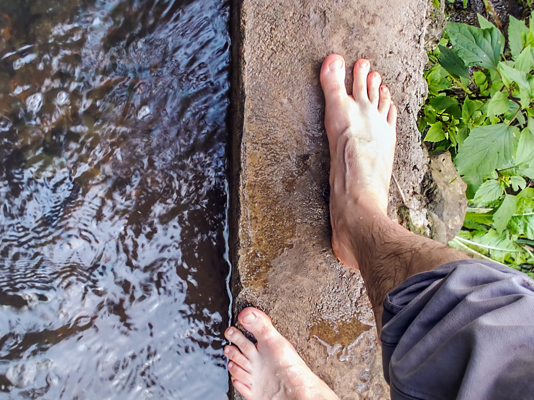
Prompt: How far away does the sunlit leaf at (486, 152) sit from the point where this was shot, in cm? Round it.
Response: 66 centimeters

